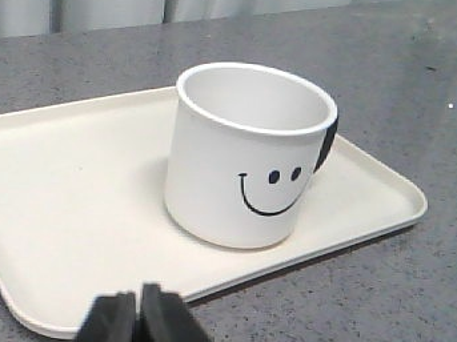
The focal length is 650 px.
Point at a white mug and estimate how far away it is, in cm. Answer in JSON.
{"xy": [237, 197], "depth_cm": 36.8}
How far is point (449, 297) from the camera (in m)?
0.387
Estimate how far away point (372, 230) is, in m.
0.413
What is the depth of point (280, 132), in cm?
34.4
